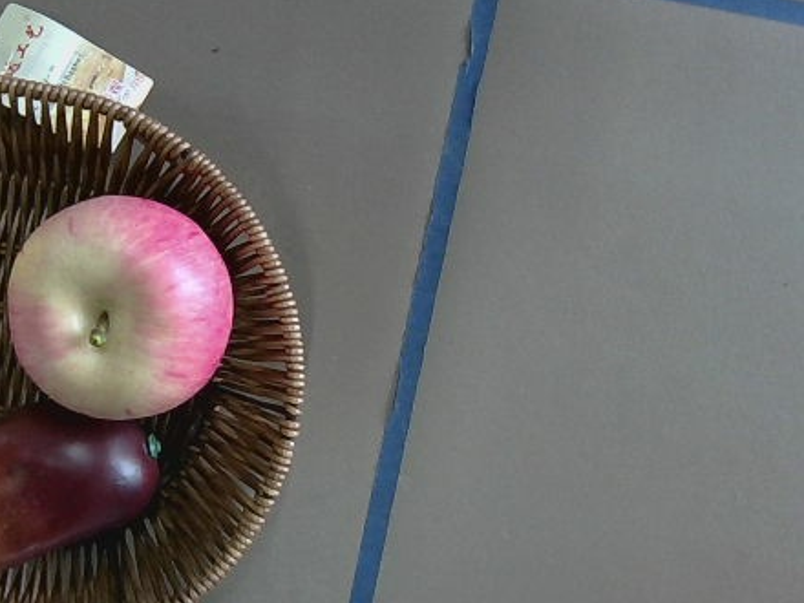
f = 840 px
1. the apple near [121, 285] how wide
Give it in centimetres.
~7.7 cm
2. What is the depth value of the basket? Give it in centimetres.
~34.5 cm
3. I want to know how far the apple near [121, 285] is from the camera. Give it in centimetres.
~28.3 cm
